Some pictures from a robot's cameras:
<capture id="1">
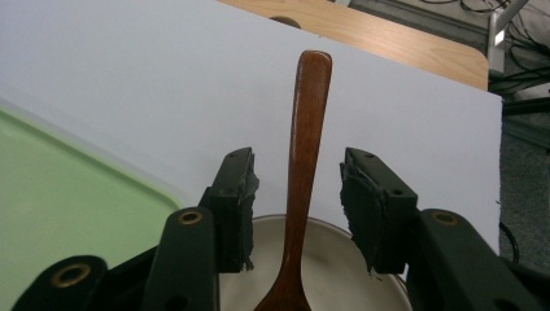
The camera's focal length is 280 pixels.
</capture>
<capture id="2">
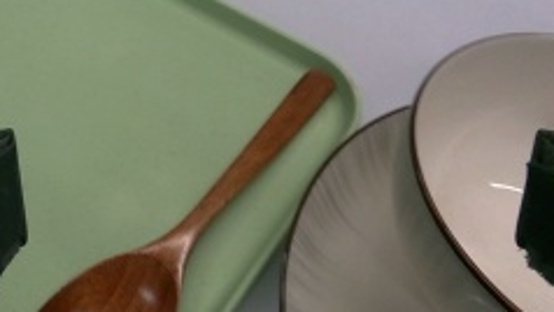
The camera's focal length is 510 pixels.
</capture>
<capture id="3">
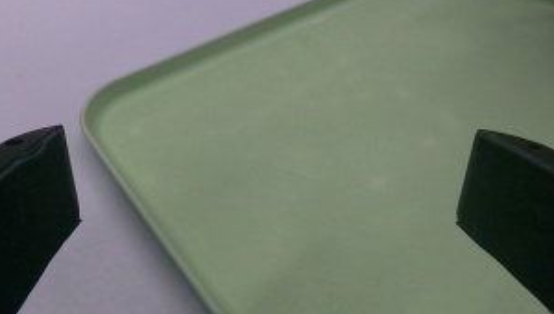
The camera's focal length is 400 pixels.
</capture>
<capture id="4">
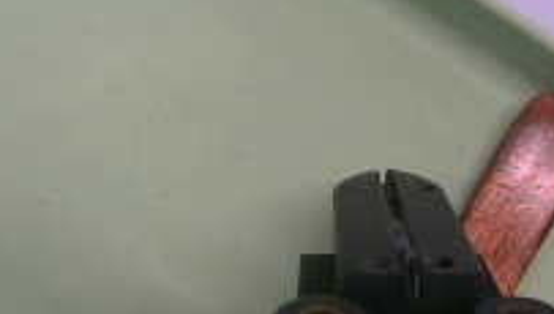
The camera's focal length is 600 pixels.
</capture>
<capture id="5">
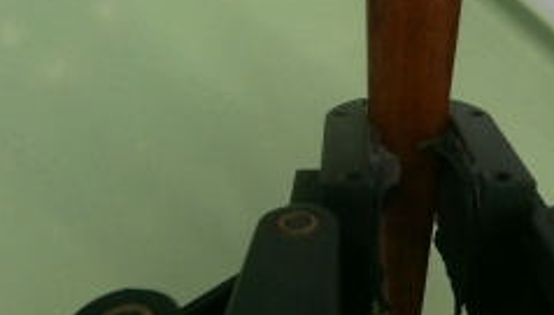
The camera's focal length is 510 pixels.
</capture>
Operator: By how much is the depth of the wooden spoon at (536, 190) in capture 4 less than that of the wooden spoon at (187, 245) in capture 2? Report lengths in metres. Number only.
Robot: 0.079
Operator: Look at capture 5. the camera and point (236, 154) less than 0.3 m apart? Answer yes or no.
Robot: Yes.
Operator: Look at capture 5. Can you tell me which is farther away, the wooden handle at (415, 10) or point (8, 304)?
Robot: point (8, 304)
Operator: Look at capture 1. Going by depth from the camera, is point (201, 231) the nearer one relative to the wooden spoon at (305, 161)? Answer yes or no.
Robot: Yes.
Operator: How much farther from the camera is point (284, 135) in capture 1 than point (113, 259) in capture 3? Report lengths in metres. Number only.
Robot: 0.076
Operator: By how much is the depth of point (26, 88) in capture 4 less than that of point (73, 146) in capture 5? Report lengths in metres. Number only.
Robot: 0.096
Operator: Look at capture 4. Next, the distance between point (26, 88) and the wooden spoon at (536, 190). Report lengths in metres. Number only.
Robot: 0.103
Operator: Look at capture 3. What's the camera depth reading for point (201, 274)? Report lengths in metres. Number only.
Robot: 0.167
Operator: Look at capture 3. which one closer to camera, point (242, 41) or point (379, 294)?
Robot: point (379, 294)
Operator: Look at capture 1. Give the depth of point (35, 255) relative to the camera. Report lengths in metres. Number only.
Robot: 0.184
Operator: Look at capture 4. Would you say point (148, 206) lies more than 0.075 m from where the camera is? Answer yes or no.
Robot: Yes.
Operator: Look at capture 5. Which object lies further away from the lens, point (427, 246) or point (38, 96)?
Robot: point (38, 96)
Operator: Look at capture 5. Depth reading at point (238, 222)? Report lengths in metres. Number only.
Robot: 0.204
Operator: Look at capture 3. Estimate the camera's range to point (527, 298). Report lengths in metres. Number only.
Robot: 0.173
